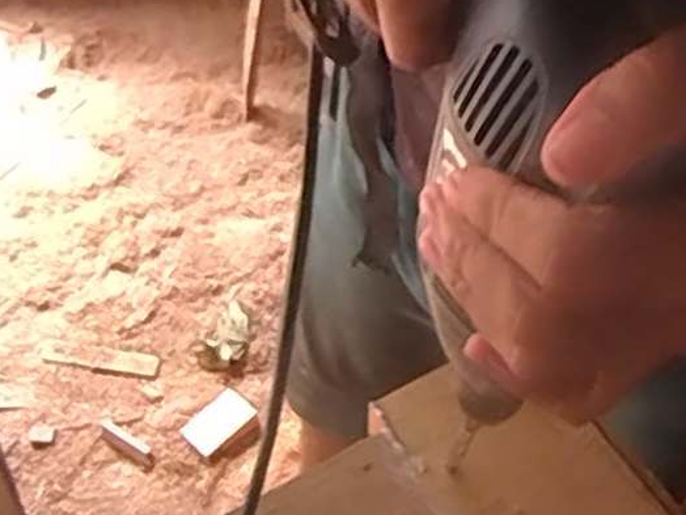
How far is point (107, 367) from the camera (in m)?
1.422
